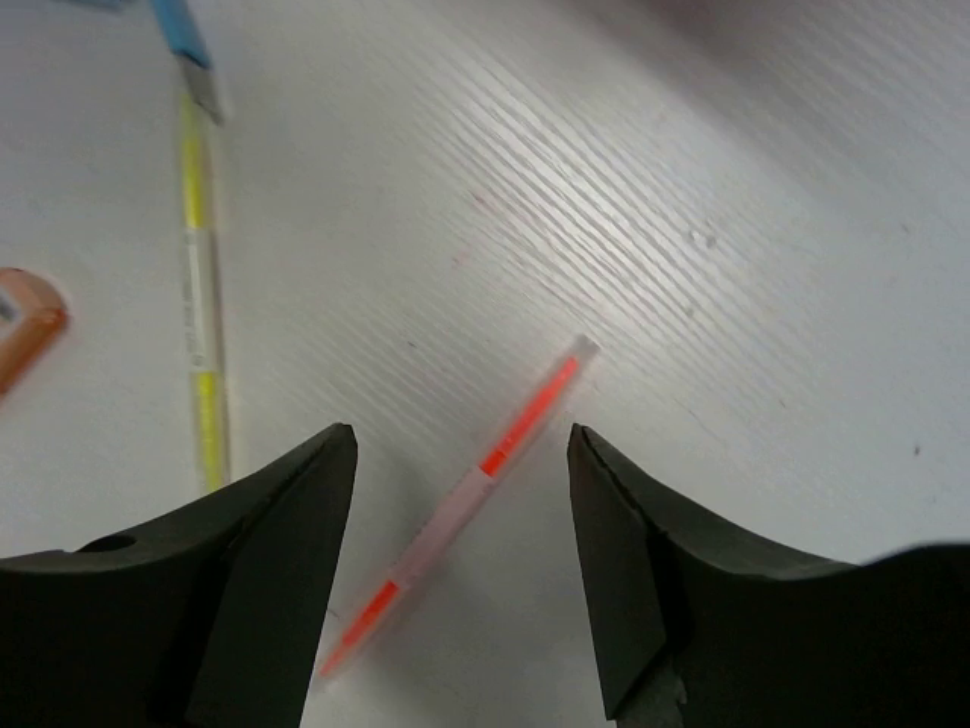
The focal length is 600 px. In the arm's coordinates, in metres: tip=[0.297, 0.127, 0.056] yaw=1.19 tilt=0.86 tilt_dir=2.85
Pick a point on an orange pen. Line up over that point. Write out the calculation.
Orange pen: pixel (485, 493)
Going straight down, the gripper lands at: (480, 418)
Offset right in the picture ≈ 0.001 m
Offset up in the picture ≈ -0.025 m
Picture right, in the arm's axes = (cos(yaw), sin(yaw)) = (cos(1.19), sin(1.19)) = (0.372, 0.928)
Picture up, in the arm's axes = (-sin(yaw), cos(yaw)) = (-0.928, 0.372)
Move = offset right × picture right + offset up × picture up = 0.001 × (0.372, 0.928) + (-0.025) × (-0.928, 0.372) = (0.024, -0.008) m
Target = tip + move = (0.297, 0.127) + (0.024, -0.008) = (0.321, 0.119) m
Distance to move = √(0.024² + (-0.008)²) = 0.025 m
Already lined up (within 0.02 m)? 0.025 ≥ 0.02, so no
